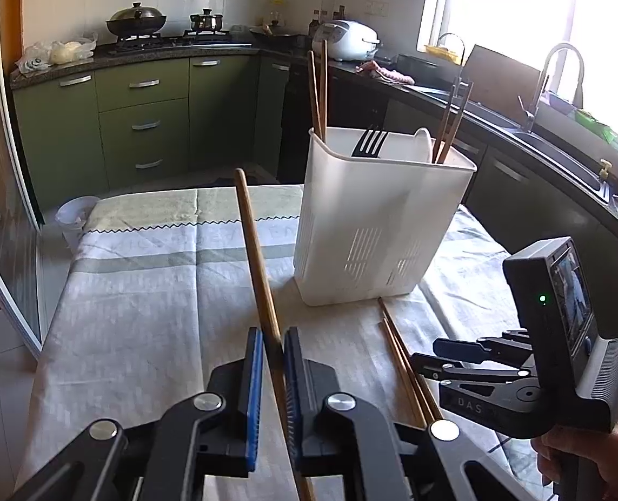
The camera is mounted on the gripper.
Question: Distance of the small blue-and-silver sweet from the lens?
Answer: There isn't a small blue-and-silver sweet in this view.

Question: Point to a pale checked tablecloth.
Answer: (144,314)

Question: Where in the image do you see a white utensil holder, and how far from the camera (in centimeters)?
Answer: (377,222), 26.7 centimeters

Question: Say the depth of the fork.
Answer: I'd estimate 28.2 centimeters.

